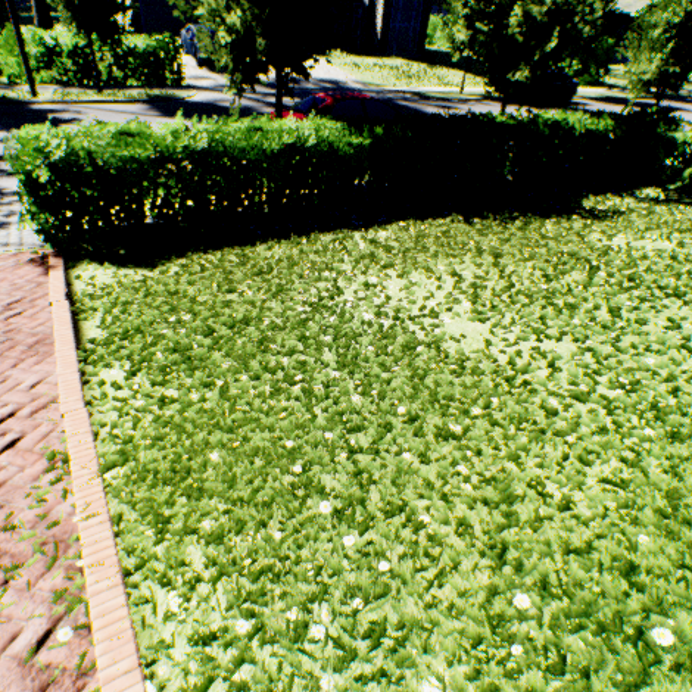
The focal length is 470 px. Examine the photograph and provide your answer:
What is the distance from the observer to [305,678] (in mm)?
2362

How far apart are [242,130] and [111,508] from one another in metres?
6.88

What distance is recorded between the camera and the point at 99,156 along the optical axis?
6.91 meters

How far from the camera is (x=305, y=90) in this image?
2292 cm

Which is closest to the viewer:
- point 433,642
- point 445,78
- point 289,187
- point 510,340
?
point 433,642

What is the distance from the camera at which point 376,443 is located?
151 inches

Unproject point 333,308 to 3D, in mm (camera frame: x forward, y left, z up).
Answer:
(5840, 156, 477)

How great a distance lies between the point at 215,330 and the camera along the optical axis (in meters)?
5.32

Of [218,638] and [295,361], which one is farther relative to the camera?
[295,361]

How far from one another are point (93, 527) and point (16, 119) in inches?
639

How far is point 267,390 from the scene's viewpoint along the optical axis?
14.6ft

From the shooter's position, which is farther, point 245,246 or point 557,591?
point 245,246

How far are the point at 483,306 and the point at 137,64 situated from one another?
2078cm

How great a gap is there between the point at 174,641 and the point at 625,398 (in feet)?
13.0

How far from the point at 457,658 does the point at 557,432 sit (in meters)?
2.06

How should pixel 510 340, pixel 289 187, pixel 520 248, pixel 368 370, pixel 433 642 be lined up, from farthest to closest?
pixel 289 187 > pixel 520 248 > pixel 510 340 > pixel 368 370 > pixel 433 642

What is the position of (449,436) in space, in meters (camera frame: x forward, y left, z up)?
(3.91, -0.85, -0.74)

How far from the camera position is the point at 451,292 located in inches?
247

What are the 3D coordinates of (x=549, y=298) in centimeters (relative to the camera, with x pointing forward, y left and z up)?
(622, -268, 64)

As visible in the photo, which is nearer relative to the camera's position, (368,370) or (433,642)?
(433,642)

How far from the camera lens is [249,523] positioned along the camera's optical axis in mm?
3095

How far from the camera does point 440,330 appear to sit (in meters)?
5.26

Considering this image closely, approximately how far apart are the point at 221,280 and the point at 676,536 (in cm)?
560
